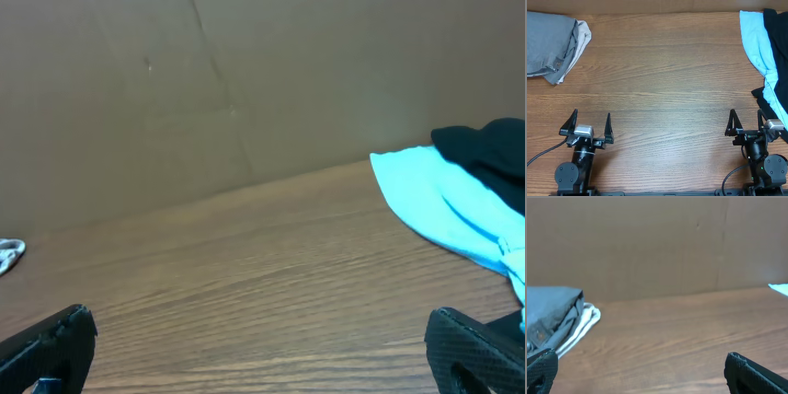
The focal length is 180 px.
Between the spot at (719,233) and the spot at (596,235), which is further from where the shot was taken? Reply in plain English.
Of the two, the spot at (596,235) and the spot at (719,233), the farther is the spot at (719,233).

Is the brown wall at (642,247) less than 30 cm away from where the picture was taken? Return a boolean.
false

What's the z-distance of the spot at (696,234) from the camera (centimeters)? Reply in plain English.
The distance between the lens and the spot at (696,234) is 59.1 cm.

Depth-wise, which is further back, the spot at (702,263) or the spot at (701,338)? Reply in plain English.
Out of the spot at (702,263) and the spot at (701,338), the one further from the camera is the spot at (702,263).

